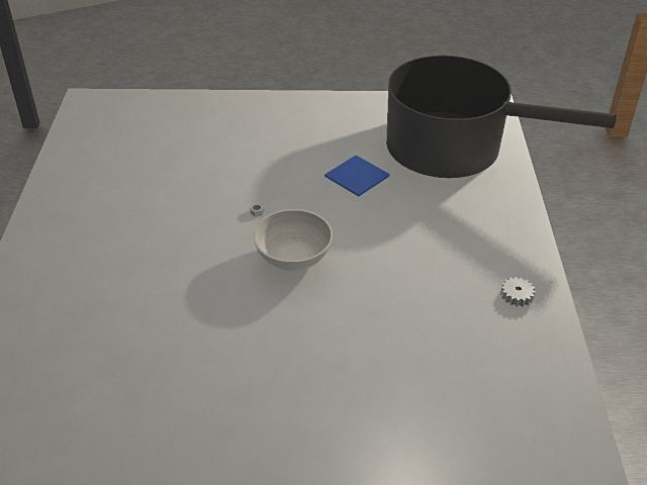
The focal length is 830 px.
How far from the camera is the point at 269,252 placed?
3.987 feet

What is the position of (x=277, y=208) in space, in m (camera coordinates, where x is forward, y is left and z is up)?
(1.303, 0.072, 0.053)

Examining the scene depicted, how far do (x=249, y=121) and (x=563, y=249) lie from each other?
1.454 m

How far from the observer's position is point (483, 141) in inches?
52.38

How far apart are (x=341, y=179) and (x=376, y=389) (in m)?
0.425

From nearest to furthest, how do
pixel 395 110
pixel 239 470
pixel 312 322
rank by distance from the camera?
pixel 239 470 → pixel 312 322 → pixel 395 110

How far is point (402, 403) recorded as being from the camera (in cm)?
102.5

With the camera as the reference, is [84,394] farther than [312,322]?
No

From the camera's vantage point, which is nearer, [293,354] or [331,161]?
[293,354]

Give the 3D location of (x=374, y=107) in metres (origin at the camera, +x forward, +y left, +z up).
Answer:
(1.520, -0.093, 0.246)

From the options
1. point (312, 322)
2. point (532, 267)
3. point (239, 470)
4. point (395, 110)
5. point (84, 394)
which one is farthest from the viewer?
point (395, 110)

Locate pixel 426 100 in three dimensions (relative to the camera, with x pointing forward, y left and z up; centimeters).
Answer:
(148.5, -18.3, 25.3)

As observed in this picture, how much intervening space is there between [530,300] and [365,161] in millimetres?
387

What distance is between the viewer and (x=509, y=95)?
1353mm

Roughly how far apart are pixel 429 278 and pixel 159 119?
599mm

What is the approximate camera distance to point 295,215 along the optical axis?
123.6 centimetres

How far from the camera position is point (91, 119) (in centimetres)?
148.6

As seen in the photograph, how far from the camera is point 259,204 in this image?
1.294 metres

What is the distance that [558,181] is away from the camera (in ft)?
9.422

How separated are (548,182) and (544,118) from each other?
163.0 centimetres

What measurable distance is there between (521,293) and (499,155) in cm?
34.4

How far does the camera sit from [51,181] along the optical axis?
4.435 ft
